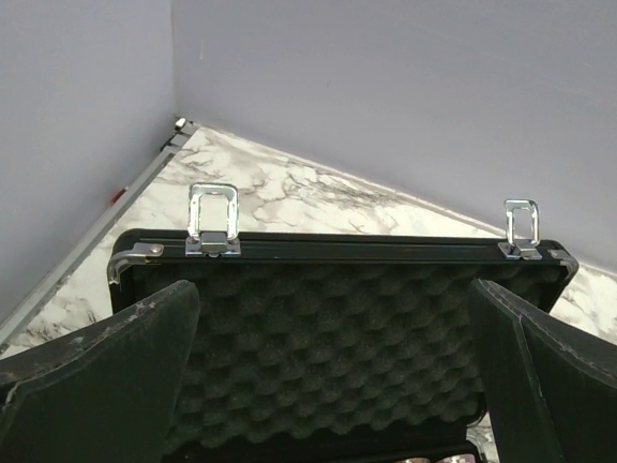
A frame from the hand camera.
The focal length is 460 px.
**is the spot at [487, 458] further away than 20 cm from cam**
yes

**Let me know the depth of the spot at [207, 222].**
about 57.2 cm

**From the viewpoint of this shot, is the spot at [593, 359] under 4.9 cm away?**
no

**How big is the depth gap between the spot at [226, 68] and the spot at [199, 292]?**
about 35.8 cm

